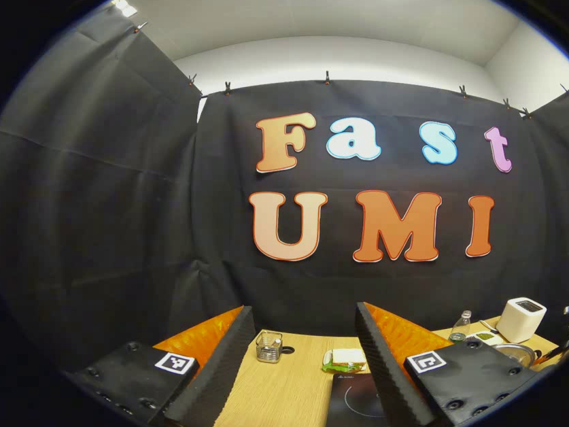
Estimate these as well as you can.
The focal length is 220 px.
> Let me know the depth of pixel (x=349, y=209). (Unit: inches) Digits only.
31.0
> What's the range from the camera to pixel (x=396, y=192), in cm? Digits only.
74.6
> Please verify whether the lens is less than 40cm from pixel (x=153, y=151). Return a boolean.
False
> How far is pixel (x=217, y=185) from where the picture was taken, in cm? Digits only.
94.4
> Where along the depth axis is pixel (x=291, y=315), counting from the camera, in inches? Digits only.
32.2
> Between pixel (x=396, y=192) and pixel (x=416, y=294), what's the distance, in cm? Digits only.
47.7
